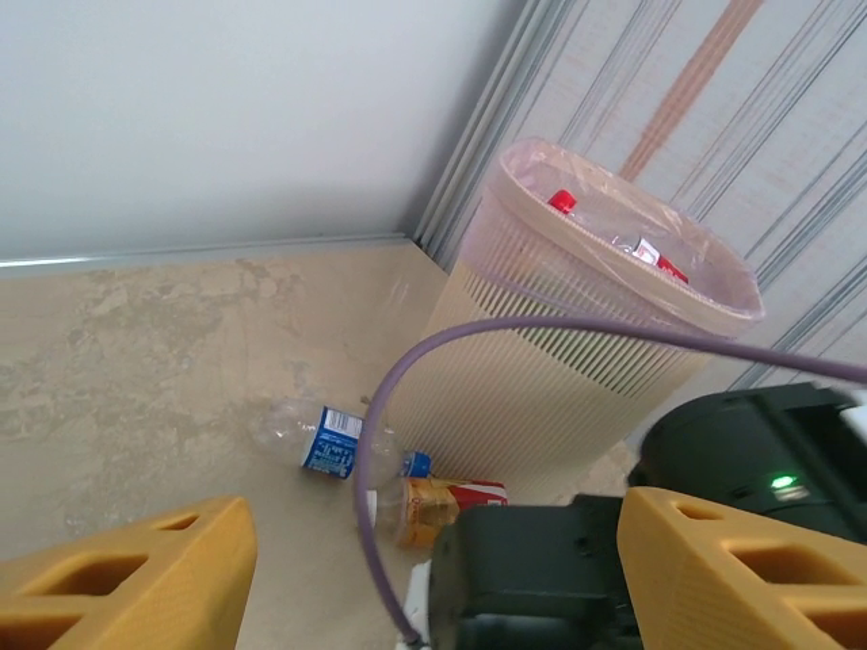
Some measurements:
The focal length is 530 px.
Could you work out how far sideways the hand must move to line up with the blue-labelled bottle seen at (325, 442)? Roughly is fine.
Answer:
9 centimeters left.
Along the approach axis, how far is the red-labelled bottle seen at (440, 499) ahead of the jaws? Roughly is fine.
Answer:
27 centimeters.
To get my fingers lined up with the bin seen at (542, 366), which way and how far do I move sideways? Roughly is fine.
Answer:
9 centimeters right.
How far must you still advance to be level with the bin seen at (542, 366)? Roughly is fine.
Answer:
30 centimeters.
how far forward along the tool axis is the blue-labelled bottle seen at (325, 442) relative to the finger tips
Roughly is fine.
Answer:
29 centimeters.
